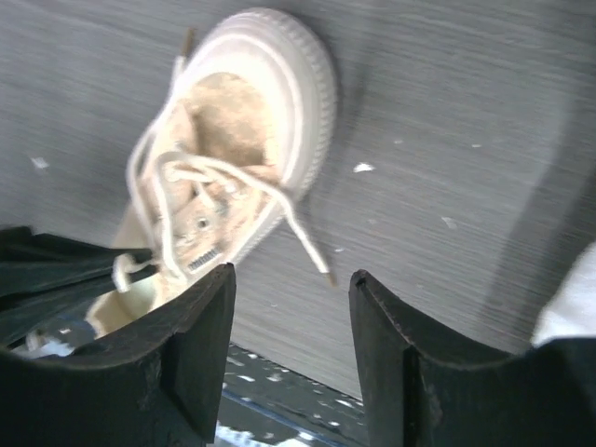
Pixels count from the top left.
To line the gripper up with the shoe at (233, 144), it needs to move 3.6cm to the left.
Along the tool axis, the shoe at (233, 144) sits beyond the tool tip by 11.4cm.
